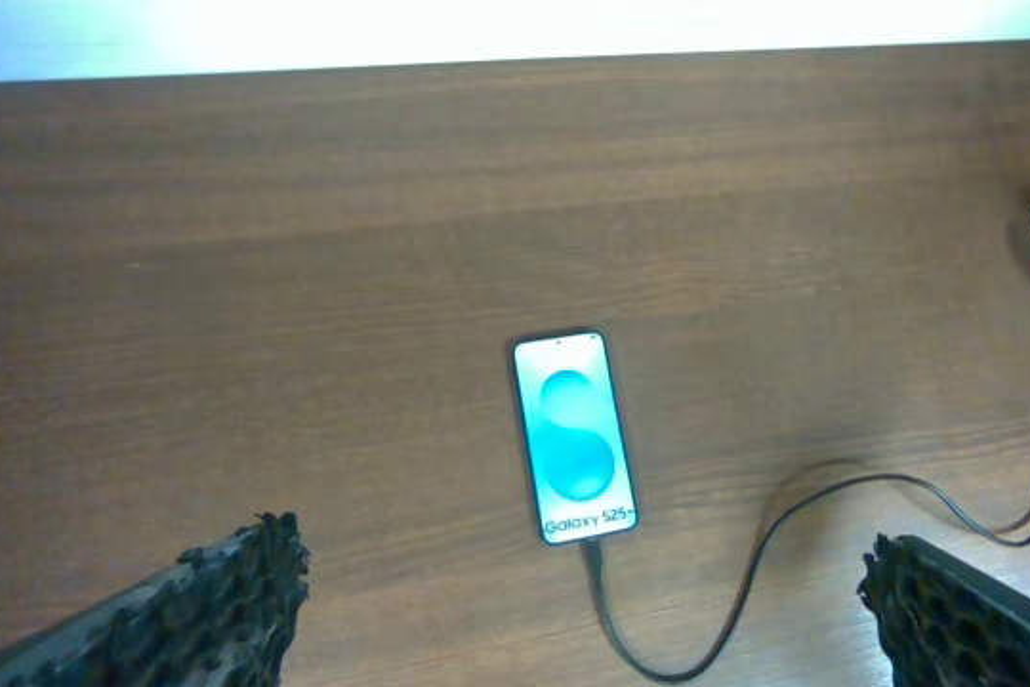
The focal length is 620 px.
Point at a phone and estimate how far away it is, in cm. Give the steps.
Position in the image: (561, 363)
Edge pixels: (555, 337), (590, 536)
Apparent size = sqrt((590 - 555)^2 + (536 - 337)^2) = 202 px
Real size ≈ 15.7 cm
Distance = focal length * real size / apparent size = 620 * 15.7 / 202 = 48.2 cm
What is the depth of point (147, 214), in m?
0.478
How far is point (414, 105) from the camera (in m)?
0.535
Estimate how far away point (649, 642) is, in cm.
47.0
